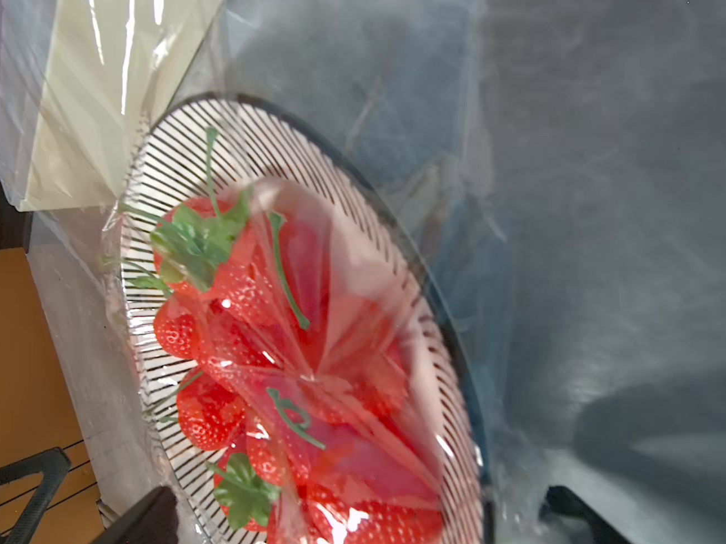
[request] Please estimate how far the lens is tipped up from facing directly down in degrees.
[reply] 41 deg
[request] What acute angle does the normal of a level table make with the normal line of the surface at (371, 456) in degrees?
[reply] 32 deg
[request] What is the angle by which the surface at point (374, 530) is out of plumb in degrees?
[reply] 68 deg
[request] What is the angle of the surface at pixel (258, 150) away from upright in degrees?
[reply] 62 deg
